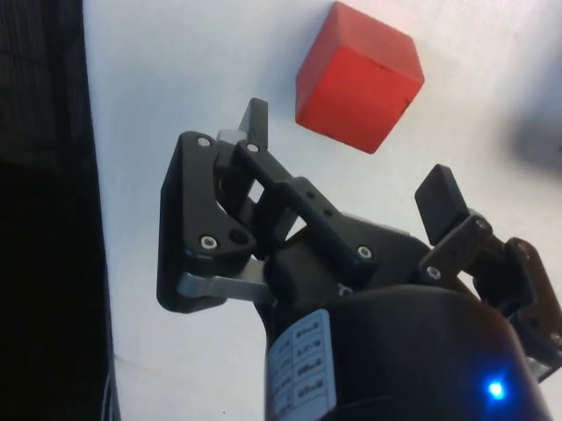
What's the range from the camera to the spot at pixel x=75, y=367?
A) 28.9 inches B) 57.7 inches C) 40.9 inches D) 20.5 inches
C
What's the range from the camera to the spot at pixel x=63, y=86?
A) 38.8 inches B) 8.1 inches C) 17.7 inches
A
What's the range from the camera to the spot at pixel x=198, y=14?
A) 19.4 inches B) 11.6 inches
B
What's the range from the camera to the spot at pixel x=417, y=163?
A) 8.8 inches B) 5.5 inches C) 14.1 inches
C
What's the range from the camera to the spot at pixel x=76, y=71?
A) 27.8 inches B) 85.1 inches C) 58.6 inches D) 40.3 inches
D
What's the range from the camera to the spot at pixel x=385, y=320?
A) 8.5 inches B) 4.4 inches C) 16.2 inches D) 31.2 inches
B
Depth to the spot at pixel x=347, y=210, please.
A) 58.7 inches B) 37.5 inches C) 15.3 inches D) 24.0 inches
C
